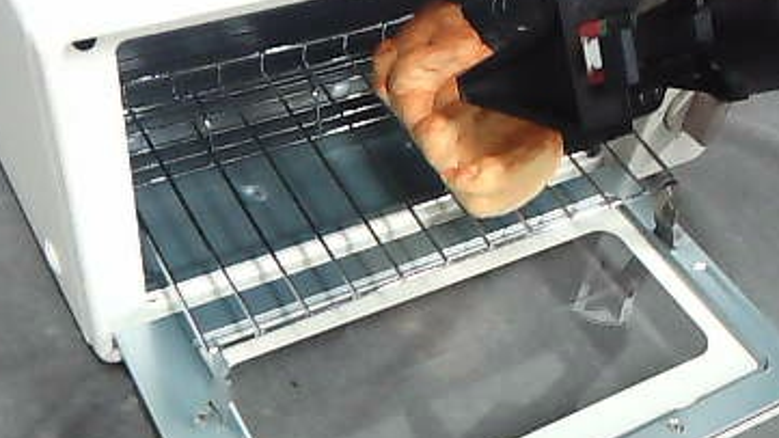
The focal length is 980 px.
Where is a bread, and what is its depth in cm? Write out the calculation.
Location: (497, 158)
Opposite edges: (400, 31), (532, 197)
Size in pixels = √((532 − 400)² + (197 − 31)²) = 212 px
Real size ≈ 10.2 cm
Distance from the camera = focal length × real size / size in pixels = 980 × 10.2 / 212 = 47.2 cm
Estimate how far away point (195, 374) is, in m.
0.423
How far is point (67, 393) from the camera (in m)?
0.453
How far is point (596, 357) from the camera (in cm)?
50.8
